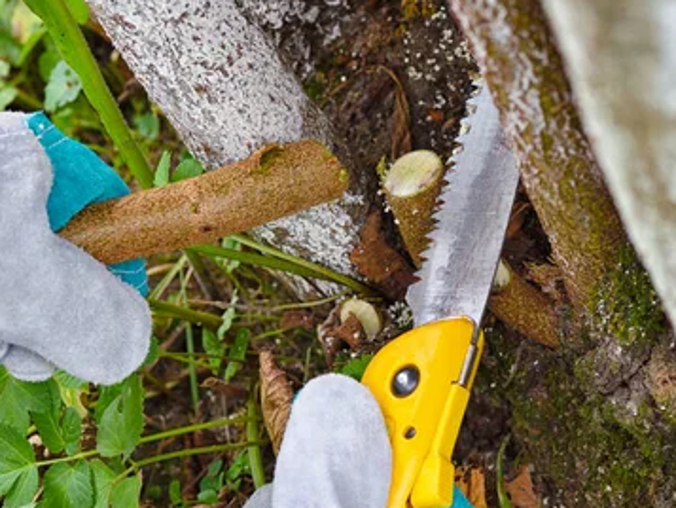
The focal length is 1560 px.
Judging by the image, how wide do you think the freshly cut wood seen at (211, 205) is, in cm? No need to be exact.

~4 centimetres

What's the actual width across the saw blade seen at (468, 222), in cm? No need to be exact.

~4 centimetres

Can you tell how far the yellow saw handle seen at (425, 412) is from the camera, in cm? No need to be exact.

~90 centimetres

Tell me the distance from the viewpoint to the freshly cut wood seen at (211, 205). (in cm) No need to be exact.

~87 centimetres

